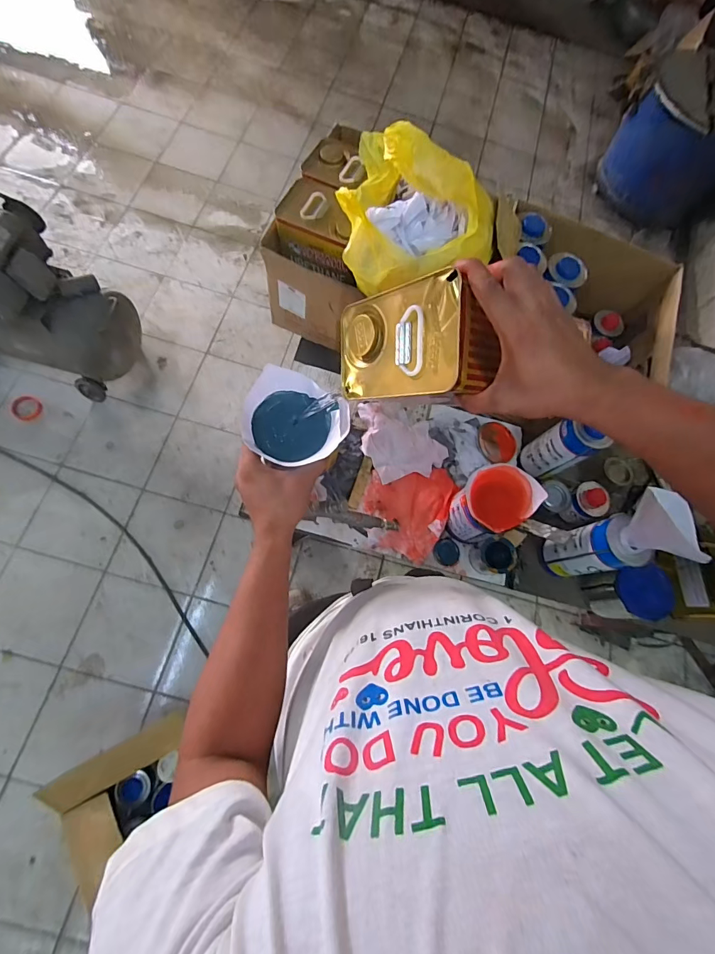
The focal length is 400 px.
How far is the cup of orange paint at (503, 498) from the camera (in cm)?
73.5
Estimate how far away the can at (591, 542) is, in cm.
72.6
